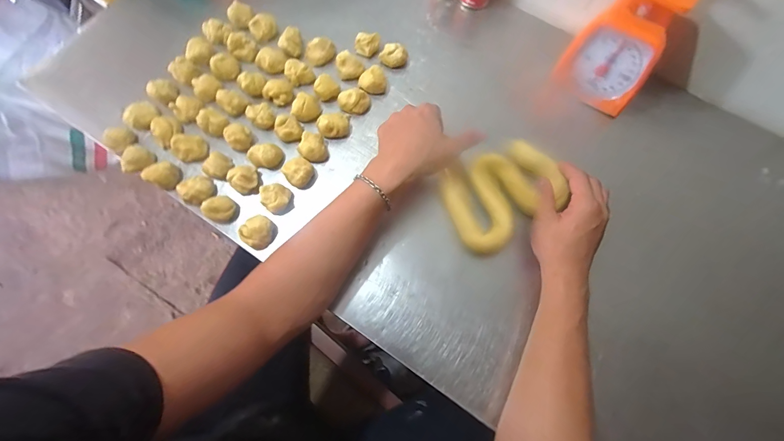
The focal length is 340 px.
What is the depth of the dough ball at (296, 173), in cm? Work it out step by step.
Edges: (284, 162), (312, 181)
Physical size ≈ 4.8 cm
Apparent size = √((312 - 284)² + (181 - 162)²) = 34 px
Distance = focal length × physical size / apparent size = 340 × 4.8 / 34 = 48.0 cm
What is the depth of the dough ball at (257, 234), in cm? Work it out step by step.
Edges: (245, 244), (270, 219)
Physical size ≈ 4.7 cm
Apparent size = √((270 - 245)² + (244 - 219)²) = 35 px
Distance = focal length × physical size / apparent size = 340 × 4.7 / 35 = 45.7 cm
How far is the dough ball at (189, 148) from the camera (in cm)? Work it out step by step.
Edges: (170, 148), (209, 148)
Physical size ≈ 5.8 cm
Apparent size = 209 - 170 = 39 px
Distance = focal length × physical size / apparent size = 340 × 5.8 / 39 = 50.6 cm
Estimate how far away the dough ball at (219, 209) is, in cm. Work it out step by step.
Edges: (200, 209), (238, 209)
Physical size ≈ 5.4 cm
Apparent size = 238 - 200 = 38 px
Distance = focal length × physical size / apparent size = 340 × 5.4 / 38 = 48.3 cm
